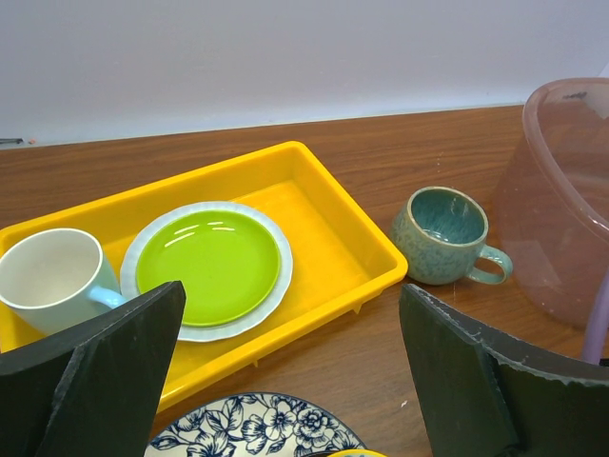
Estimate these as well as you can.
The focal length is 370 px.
Imagine arms parked at each side of the frame. Which arm, right or left, would need to stretch more to reach the white cup? -> right
If the left half of the photo were blacked out, could you still see the grey-green mug? -> yes
If the white cup were pushed directly toward the centre of the photo, which way would it move in the image, left or right? -> right
In the camera image, with column numbers increasing leftward, does the grey-green mug have a larger or smaller column number than the gripper? -> smaller
